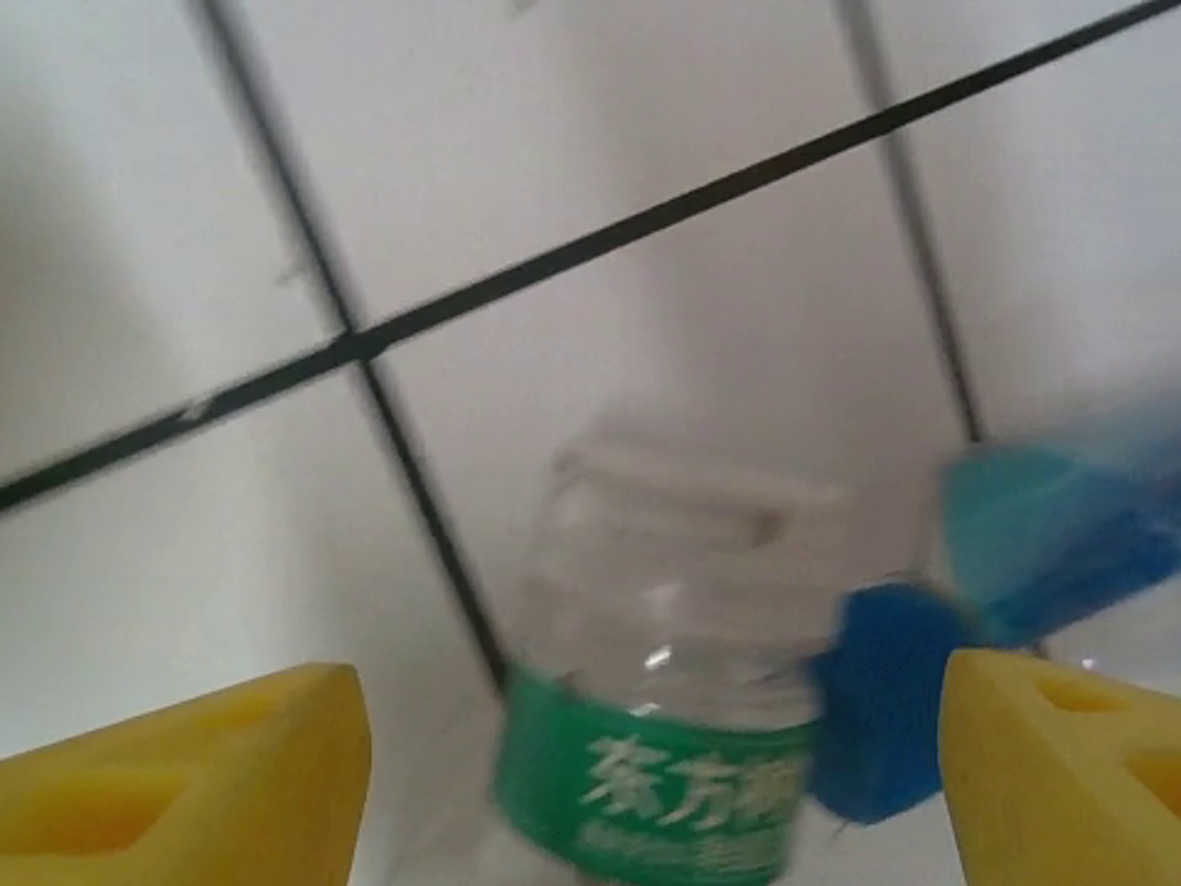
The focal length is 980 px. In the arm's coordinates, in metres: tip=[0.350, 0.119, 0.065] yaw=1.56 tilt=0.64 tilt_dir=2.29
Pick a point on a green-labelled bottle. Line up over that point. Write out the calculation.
Green-labelled bottle: at (643, 734)
Where the gripper would land: (461, 569)
Error right in the picture ≈ 0.008 m
Error up in the picture ≈ -0.012 m
Picture right, in the arm's axes = (cos(yaw), sin(yaw)) = (cos(1.56), sin(1.56)) = (0.011, 1.000)
Picture up, in the arm's axes = (-sin(yaw), cos(yaw)) = (-1.000, 0.011)
Move = error right · picture right + error up · picture up = 0.008 · (0.011, 1.000) + (-0.012) · (-1.000, 0.011) = (0.012, 0.008) m
Goal = tip + move = (0.350, 0.119) + (0.012, 0.008) = (0.362, 0.127) m
Distance to move = √(0.012² + 0.008²) = 0.014 m
Lined up to begin with (within 0.02 m)? 0.014 < 0.02, so yes
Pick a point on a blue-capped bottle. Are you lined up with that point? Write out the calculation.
Blue-capped bottle: at (1147, 537)
Where the gripper would land: (461, 569)
Error right in the picture ≈ 0.094 m
Error up in the picture ≈ 0.001 m
Picture right, in the arm's axes = (cos(yaw), sin(yaw)) = (cos(1.56), sin(1.56)) = (0.011, 1.000)
Picture up, in the arm's axes = (-sin(yaw), cos(yaw)) = (-1.000, 0.011)
Move = error right · picture right + error up · picture up = 0.094 · (0.011, 1.000) + 0.001 · (-1.000, 0.011) = (0.000, 0.094) m
Goal = tip + move = (0.350, 0.119) + (0.000, 0.094) = (0.350, 0.213) m
Distance to move = √(0.000² + 0.094²) = 0.094 m
Lined up (within 0.02 m)? 0.094 ≥ 0.02, so no
